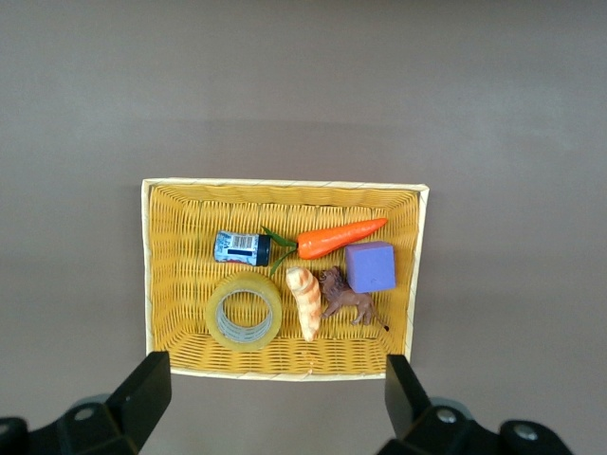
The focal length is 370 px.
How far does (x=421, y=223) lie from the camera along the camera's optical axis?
1.562 feet

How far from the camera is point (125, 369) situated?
580 mm

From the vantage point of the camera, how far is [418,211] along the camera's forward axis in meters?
0.476

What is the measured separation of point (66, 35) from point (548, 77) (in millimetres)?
695

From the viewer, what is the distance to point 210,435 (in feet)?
1.952

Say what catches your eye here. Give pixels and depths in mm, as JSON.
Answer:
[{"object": "yellow basket", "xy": [285, 184], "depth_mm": 457}, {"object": "tape", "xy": [245, 312], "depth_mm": 567}]

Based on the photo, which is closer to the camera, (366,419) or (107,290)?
(107,290)

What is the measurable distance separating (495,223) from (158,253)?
0.505m

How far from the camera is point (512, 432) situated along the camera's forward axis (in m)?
0.096

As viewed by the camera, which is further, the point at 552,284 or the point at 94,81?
the point at 552,284

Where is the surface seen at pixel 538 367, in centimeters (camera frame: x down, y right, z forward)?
(22.9, 38.5, 60.2)

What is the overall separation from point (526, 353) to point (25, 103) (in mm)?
856

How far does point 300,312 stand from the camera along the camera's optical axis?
529 millimetres

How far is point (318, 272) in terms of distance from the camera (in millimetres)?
552

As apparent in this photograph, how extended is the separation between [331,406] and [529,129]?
0.532 meters

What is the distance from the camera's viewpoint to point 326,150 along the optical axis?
543 mm

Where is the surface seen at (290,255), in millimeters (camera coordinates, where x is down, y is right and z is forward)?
(40, -23, 552)
